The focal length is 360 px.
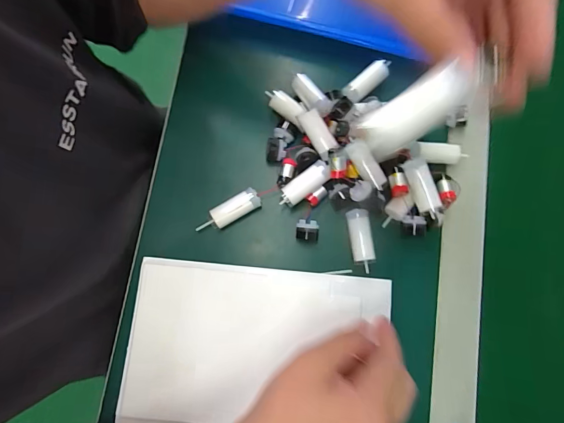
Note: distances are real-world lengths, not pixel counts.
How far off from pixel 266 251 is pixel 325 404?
6.17 inches

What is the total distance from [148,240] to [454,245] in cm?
31.4

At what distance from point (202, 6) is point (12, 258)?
0.242 m

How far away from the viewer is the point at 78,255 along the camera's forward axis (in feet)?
0.921

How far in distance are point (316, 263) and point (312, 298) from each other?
1.31 inches

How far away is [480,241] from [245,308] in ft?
0.807

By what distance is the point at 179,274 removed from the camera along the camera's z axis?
346 mm

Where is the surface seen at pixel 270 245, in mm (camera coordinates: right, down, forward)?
(-11, 34, 357)

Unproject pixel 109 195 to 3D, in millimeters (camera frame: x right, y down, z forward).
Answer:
(-143, -13, 302)

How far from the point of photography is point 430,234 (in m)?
0.366

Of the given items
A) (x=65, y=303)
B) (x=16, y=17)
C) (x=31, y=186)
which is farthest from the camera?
(x=65, y=303)

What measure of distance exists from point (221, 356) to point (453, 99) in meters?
0.282

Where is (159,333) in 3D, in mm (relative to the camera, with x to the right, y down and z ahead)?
(-113, 113, 337)

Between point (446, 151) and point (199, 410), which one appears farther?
point (446, 151)

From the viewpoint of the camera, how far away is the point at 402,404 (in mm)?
241

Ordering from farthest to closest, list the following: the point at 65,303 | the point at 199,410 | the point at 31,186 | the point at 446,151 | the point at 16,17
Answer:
the point at 446,151 → the point at 199,410 → the point at 65,303 → the point at 31,186 → the point at 16,17

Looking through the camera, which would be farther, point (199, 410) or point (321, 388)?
point (199, 410)

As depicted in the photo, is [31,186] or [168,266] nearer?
[31,186]

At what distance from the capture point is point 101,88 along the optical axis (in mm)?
294

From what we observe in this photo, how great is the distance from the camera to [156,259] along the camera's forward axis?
0.349 m

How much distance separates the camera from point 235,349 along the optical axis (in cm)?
33.0

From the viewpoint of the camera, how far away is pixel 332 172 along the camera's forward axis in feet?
1.084

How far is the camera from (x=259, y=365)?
323 millimetres
